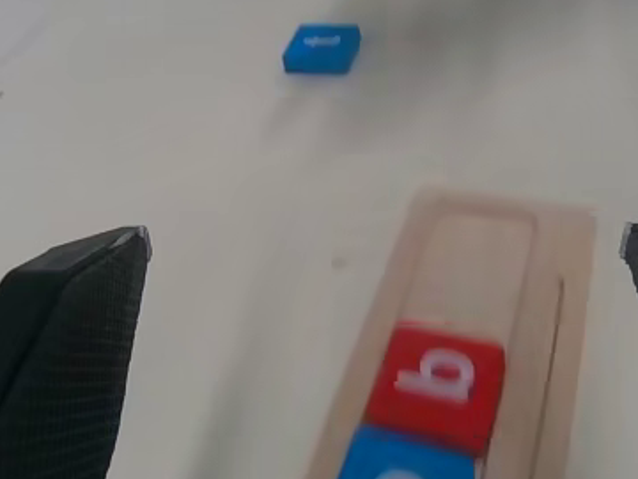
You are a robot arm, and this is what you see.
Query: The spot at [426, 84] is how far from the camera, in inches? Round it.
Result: 11
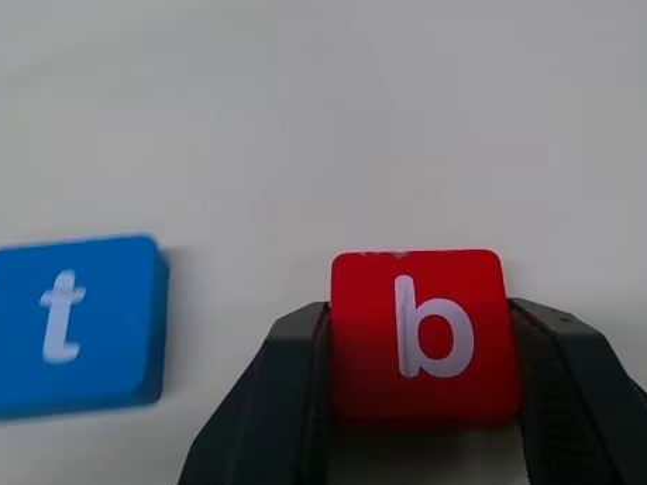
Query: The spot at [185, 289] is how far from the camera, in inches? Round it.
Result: 5
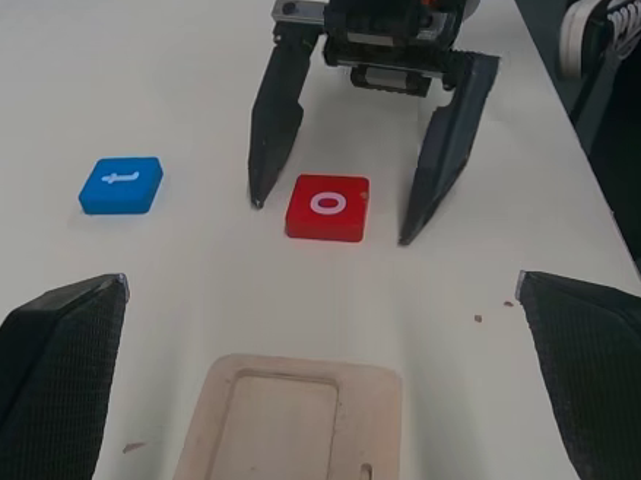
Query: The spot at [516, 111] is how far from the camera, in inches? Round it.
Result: 11
